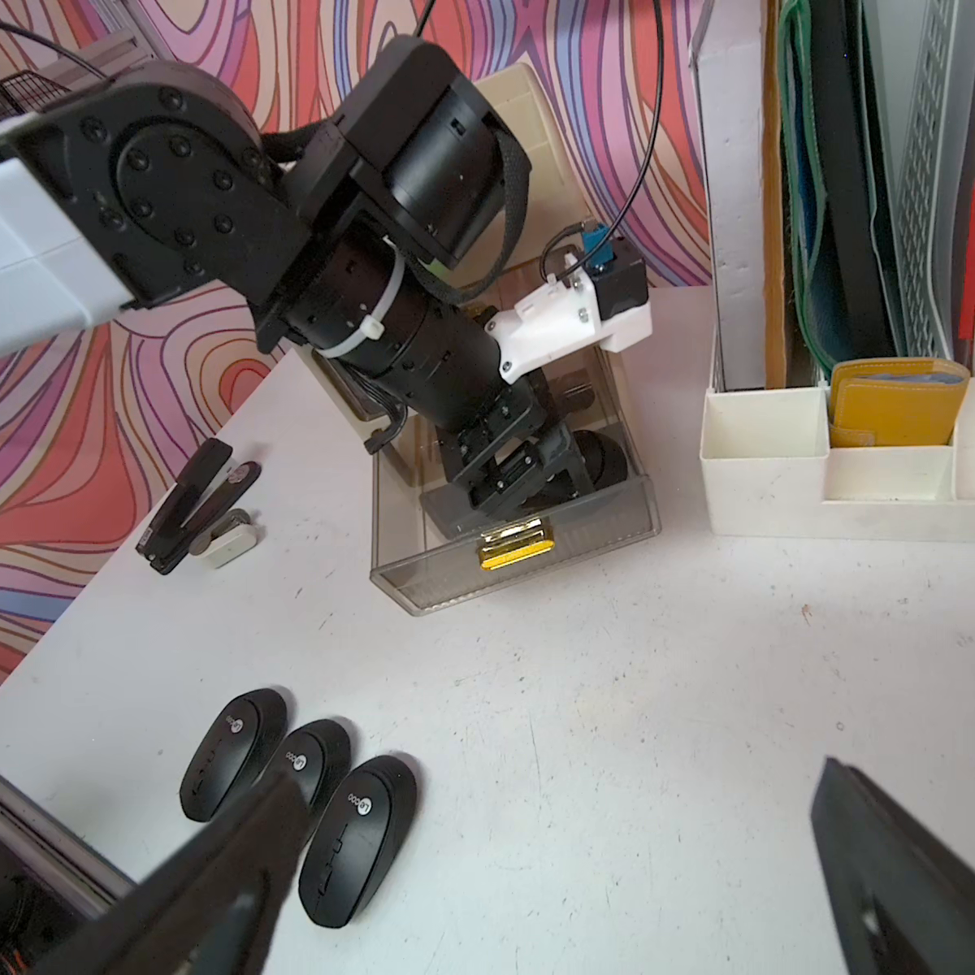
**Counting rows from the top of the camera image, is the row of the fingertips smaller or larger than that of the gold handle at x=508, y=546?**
The row number is larger for the fingertips.

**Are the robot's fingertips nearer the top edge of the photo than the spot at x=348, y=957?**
Yes.

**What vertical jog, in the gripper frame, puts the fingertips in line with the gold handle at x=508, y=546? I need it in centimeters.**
You'd move 10.8 cm down.

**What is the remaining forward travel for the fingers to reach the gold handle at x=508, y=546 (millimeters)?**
247 mm forward.

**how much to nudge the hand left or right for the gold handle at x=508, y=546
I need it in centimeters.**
Estimate: 4.3 cm left.

